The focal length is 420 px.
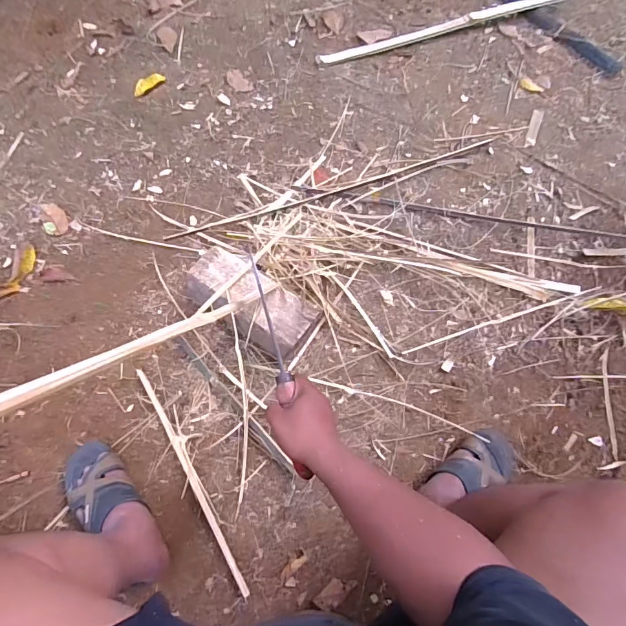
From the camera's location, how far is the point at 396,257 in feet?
3.30

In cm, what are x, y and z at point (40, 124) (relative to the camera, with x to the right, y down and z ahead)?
(-76.3, -52.8, 117.3)

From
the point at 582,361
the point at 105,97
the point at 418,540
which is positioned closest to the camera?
the point at 418,540

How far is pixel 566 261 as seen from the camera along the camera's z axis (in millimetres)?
1061

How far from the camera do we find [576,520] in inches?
15.79

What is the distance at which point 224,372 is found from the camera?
0.90 m

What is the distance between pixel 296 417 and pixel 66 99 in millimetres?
1229

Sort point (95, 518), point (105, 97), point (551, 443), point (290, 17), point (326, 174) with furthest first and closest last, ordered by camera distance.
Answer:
point (290, 17)
point (105, 97)
point (326, 174)
point (551, 443)
point (95, 518)

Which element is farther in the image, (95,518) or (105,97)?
(105,97)

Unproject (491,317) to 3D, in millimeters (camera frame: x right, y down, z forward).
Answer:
(422, 11, 988)

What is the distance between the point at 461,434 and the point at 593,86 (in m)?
1.16

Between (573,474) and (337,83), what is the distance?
1174mm

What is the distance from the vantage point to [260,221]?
1.01 meters

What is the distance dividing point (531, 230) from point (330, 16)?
0.96 m

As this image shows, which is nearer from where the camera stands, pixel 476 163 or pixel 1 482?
pixel 1 482

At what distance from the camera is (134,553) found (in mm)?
675

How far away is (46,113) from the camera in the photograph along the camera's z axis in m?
1.19

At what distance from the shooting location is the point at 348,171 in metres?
1.10

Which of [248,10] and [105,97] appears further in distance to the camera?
[248,10]

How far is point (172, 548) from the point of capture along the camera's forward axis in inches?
30.66

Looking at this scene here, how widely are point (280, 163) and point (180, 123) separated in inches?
12.62

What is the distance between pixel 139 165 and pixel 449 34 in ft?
3.46

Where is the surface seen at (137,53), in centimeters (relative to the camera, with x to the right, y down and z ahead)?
(-54.2, -80.0, 129.5)
